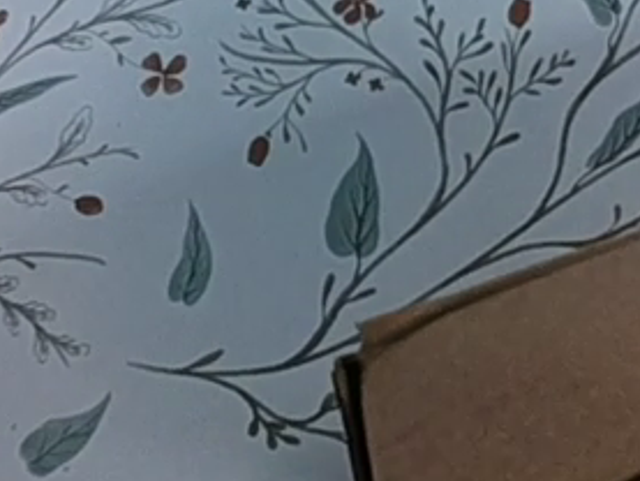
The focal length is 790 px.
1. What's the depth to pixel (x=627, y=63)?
~8.1 inches
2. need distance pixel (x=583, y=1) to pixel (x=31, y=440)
~7.8 inches
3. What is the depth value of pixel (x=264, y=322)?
~8.0 inches
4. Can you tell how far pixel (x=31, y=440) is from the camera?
~8.0 inches
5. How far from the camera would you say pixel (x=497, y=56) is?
~8.2 inches
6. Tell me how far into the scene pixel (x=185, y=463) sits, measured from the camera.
~7.9 inches
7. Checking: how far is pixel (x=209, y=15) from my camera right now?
~8.6 inches
